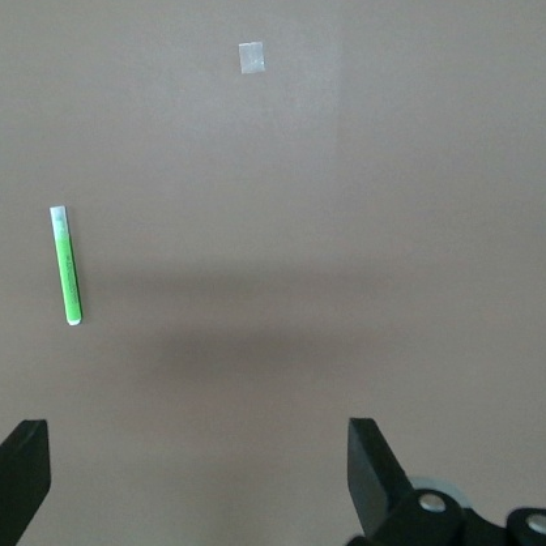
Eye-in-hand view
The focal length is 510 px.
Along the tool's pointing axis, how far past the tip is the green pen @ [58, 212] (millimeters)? Around 386 millimeters to go.
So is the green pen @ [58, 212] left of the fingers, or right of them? That's left.
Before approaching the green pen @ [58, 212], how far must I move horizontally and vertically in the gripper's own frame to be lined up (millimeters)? It's 177 millimeters to the left and 57 millimeters up in the gripper's frame.
